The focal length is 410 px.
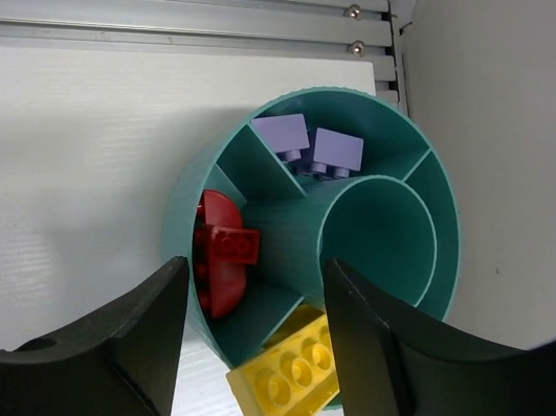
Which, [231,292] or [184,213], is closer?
[184,213]

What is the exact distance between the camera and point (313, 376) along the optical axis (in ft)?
0.566

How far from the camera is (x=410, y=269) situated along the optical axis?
0.632 feet

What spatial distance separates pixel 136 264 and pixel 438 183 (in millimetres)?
177

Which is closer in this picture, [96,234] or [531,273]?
[96,234]

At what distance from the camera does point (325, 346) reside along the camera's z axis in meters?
0.185

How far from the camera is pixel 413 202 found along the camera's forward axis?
0.605 feet

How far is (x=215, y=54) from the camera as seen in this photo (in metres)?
0.264

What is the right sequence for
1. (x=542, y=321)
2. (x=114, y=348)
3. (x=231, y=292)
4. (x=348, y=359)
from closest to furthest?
(x=114, y=348), (x=348, y=359), (x=231, y=292), (x=542, y=321)

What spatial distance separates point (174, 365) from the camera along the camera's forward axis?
11.8 centimetres

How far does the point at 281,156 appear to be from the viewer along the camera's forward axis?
0.228 meters

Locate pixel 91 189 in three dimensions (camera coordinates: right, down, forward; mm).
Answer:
(-106, -10, 229)

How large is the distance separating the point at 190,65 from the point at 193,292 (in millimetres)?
159

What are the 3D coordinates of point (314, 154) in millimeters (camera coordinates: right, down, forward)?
(20, -30, 229)

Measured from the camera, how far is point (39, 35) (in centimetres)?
23.4

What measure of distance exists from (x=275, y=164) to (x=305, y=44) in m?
0.169

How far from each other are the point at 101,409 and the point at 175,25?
0.257m

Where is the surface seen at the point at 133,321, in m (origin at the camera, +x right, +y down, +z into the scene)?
(-0.030, 0.024, 0.085)

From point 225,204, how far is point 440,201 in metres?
0.118

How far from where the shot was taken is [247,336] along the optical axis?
0.182 meters

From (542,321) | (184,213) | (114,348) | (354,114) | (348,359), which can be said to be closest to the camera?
(114,348)

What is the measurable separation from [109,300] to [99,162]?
80 mm
